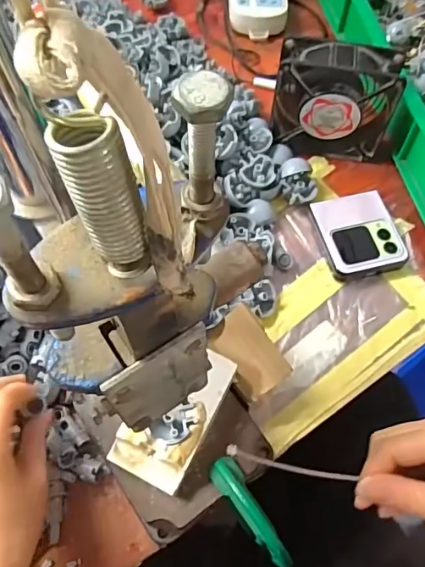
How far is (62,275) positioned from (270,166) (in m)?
0.399

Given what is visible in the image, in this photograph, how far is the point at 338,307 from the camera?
0.483m

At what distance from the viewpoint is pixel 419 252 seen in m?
0.526

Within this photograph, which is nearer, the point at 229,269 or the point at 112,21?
the point at 229,269

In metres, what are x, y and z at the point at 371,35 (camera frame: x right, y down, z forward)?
(0.182, -0.285, 0.565)

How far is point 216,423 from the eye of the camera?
401 mm

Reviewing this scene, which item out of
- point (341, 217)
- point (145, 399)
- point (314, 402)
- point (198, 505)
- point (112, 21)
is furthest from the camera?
point (112, 21)

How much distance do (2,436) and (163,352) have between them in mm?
171

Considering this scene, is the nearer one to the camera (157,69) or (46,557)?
(46,557)

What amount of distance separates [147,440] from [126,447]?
2.1cm

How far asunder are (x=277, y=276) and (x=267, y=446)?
0.164 m

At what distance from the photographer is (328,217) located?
1.668 ft

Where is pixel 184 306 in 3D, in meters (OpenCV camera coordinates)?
(-0.012, 0.010, 0.219)

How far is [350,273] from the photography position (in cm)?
48.3

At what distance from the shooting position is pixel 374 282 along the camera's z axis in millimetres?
497

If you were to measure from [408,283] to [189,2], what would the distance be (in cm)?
50.3

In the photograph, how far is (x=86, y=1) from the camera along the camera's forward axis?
1.934 feet

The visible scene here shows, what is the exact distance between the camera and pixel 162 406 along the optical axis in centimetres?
27.9

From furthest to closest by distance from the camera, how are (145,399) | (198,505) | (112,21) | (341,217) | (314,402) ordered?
(112,21)
(341,217)
(314,402)
(198,505)
(145,399)

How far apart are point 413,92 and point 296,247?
0.195 metres

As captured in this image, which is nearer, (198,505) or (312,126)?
(198,505)

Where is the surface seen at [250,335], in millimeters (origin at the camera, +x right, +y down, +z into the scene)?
(31, 43, 413)

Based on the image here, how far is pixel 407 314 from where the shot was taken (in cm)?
48.2
